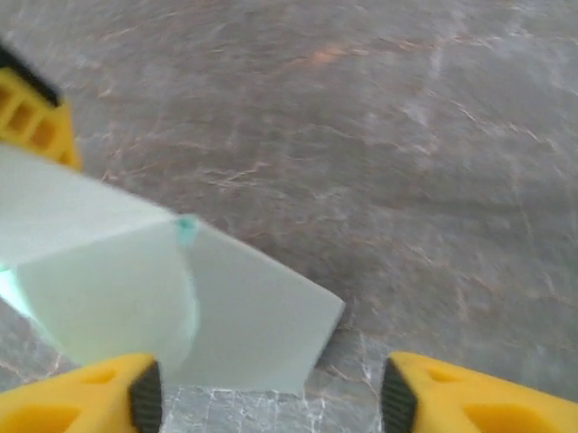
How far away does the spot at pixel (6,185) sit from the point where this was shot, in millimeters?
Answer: 111 millimeters
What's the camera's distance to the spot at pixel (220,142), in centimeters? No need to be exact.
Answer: 27 centimeters
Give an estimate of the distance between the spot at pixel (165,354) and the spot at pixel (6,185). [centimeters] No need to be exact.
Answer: 6 centimeters
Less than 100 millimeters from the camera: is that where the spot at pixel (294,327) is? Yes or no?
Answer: no
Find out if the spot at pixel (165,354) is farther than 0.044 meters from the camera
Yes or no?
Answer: yes
